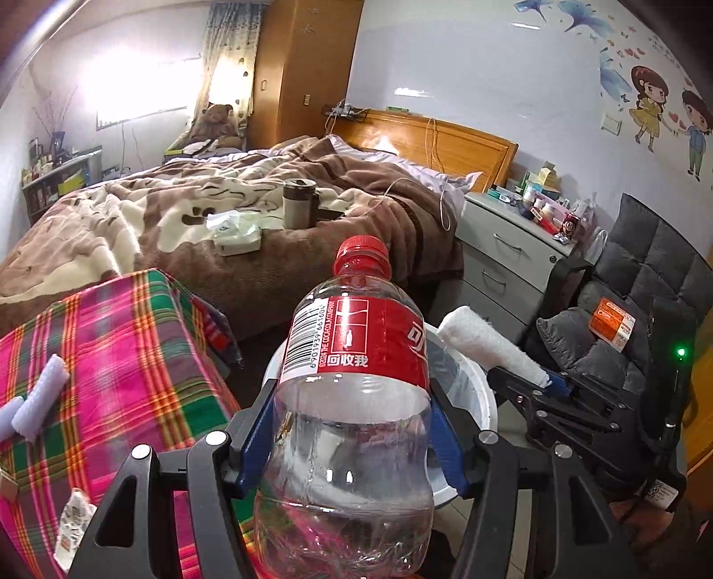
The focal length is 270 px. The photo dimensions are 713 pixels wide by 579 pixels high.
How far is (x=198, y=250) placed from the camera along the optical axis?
0.518m

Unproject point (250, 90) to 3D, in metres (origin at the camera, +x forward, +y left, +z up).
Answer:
(1.704, 0.917, 1.976)

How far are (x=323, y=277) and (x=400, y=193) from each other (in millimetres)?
477

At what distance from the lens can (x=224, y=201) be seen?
0.682 m

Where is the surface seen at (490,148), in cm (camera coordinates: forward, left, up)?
(96.8, -61.7, 74.2)

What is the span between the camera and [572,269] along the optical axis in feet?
1.749

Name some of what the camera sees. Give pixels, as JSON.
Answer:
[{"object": "small wrapper", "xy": [74, 521]}, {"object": "grey padded chair", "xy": [632, 311]}, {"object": "empty clear plastic bottle", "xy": [351, 401]}, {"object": "bin", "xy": [483, 392]}]

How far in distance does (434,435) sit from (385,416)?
2.5cm

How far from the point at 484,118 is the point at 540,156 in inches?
14.15

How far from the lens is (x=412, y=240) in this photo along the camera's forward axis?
0.796 metres

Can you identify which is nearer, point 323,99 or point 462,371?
point 462,371

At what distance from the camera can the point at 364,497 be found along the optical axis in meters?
0.065

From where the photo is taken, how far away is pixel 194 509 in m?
0.044

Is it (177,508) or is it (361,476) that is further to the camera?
(177,508)

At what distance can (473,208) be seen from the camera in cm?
79.2

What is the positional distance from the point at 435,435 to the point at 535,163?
4.422 feet

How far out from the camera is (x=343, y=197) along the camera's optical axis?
855 millimetres

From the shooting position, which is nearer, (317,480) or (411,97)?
(317,480)
